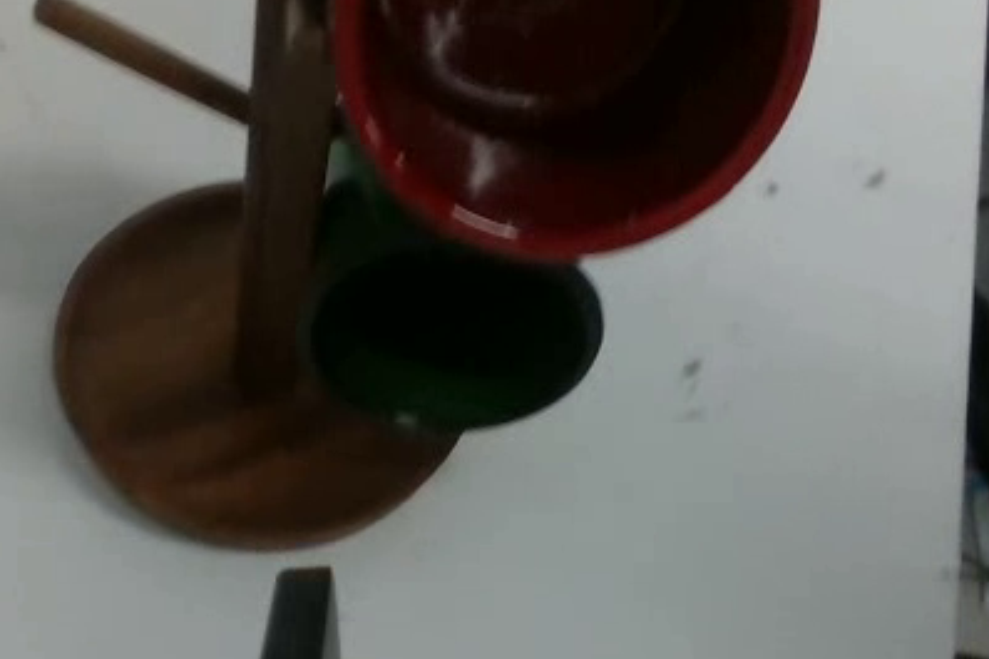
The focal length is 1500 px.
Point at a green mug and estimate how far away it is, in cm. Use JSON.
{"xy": [433, 334], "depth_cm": 47.9}
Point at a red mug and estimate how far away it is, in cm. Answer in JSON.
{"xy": [577, 6], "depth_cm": 38.7}
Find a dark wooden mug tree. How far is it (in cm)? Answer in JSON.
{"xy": [197, 411], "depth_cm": 50.1}
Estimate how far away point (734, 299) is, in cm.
58.2
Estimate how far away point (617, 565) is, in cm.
51.7
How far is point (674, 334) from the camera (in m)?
0.569
